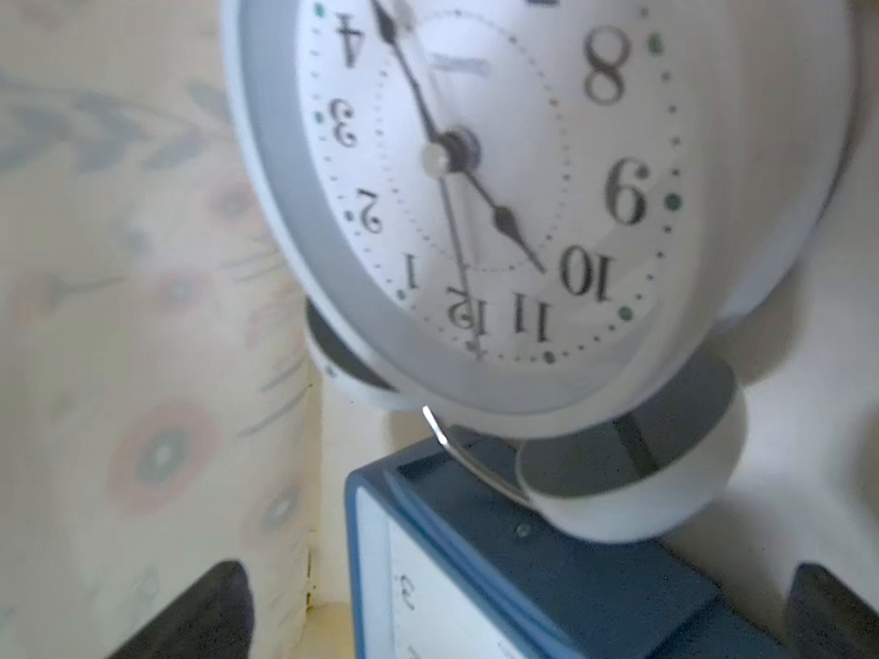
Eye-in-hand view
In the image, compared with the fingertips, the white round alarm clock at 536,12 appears higher.
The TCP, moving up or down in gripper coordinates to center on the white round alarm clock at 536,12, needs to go 8.5 cm up.
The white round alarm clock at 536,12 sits 8.8 cm from the gripper's fingertips.
